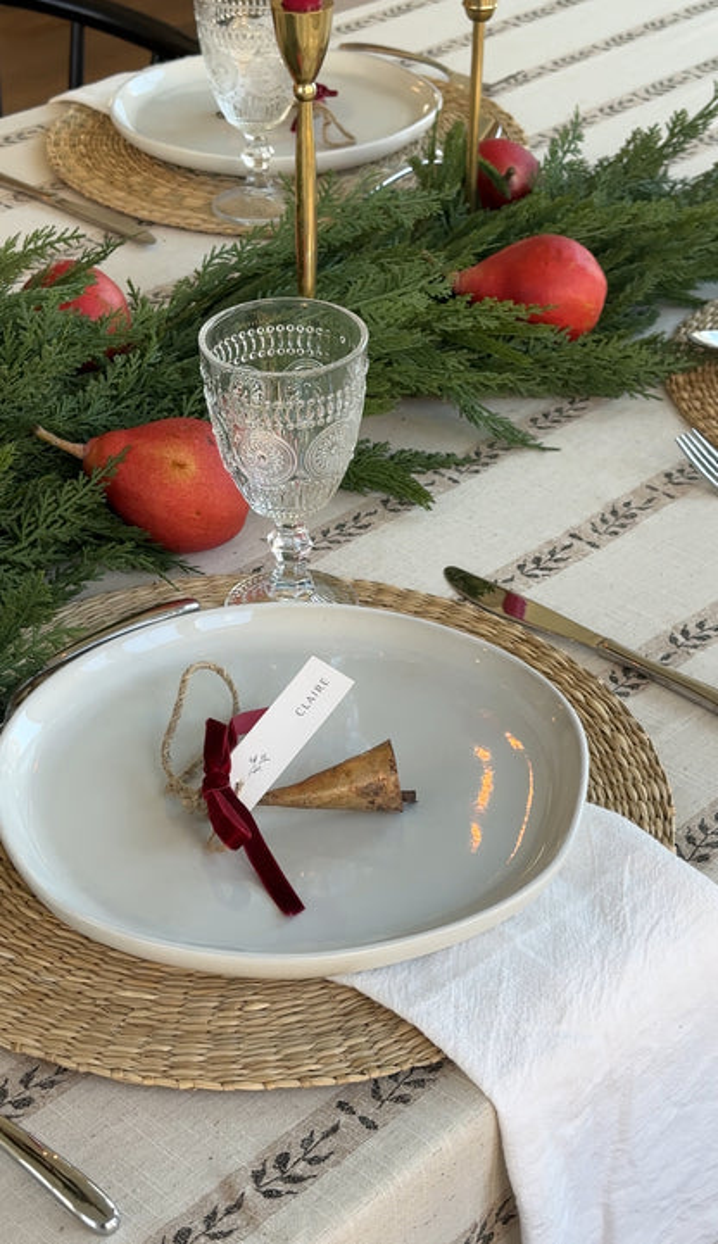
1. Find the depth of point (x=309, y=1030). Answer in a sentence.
Along the camera's viewing axis, point (x=309, y=1030) is 102.9 centimetres out.
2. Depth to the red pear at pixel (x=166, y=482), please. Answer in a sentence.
The red pear at pixel (x=166, y=482) appears at a camera distance of 132.5 centimetres.
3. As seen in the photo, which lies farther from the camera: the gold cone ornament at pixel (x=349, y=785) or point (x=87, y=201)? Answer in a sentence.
Of the gold cone ornament at pixel (x=349, y=785) and point (x=87, y=201), the one farther from the camera is point (x=87, y=201).
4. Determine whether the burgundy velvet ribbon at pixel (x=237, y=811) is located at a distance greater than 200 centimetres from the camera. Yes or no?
no
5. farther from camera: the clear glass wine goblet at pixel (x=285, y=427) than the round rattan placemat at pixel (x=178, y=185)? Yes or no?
no
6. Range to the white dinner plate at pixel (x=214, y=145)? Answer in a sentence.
Measured from the camera, the white dinner plate at pixel (x=214, y=145) is 179.0 centimetres away.
